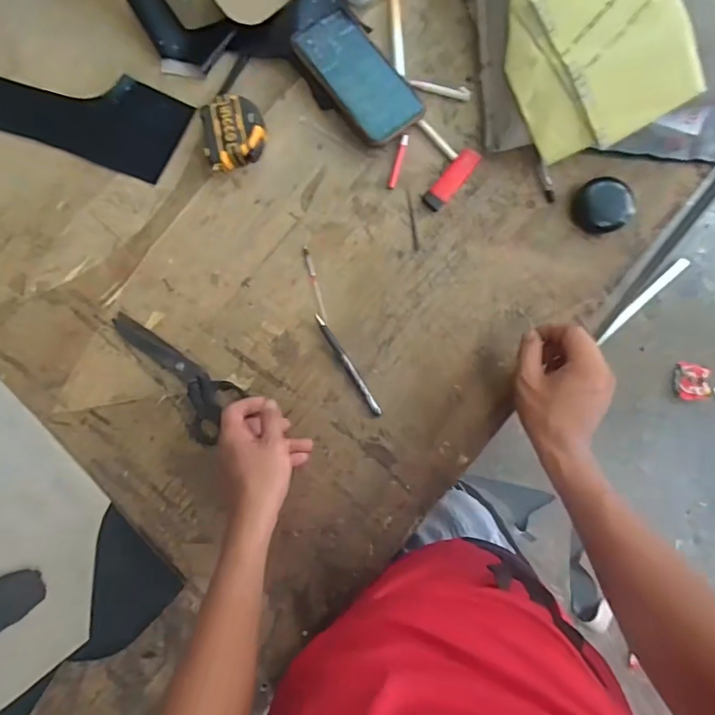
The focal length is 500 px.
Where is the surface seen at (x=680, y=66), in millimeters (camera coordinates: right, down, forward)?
(315, -284, 500)

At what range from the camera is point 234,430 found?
488 mm

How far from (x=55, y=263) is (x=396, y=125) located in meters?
0.440

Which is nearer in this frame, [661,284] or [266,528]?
[266,528]

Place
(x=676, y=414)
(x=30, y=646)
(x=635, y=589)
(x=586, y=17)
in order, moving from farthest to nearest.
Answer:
(x=676, y=414), (x=30, y=646), (x=586, y=17), (x=635, y=589)

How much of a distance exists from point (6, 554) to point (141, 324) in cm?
30.0

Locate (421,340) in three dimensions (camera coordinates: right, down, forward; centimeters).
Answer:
(7.1, -1.9, 56.8)

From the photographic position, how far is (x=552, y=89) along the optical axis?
52.5 cm

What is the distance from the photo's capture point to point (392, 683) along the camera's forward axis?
0.317 meters

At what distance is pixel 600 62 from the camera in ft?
1.678

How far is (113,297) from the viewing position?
59.7cm

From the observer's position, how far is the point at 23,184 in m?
0.622

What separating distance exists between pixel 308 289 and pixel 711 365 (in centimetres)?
131.6

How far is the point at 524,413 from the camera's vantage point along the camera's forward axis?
0.475m

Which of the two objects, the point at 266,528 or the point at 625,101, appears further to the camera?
the point at 625,101

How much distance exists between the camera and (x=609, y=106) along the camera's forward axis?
51.8 cm

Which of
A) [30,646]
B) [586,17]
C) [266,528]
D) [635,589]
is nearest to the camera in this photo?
[635,589]

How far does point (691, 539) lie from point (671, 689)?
47.73 inches

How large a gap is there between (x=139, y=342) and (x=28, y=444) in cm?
16.9

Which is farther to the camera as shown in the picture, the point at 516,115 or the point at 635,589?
the point at 516,115

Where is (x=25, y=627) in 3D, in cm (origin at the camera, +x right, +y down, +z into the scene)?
(-38.4, 31.2, 56.8)

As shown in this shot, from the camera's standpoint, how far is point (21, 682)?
1.818 feet

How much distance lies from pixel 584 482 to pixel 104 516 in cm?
51.3
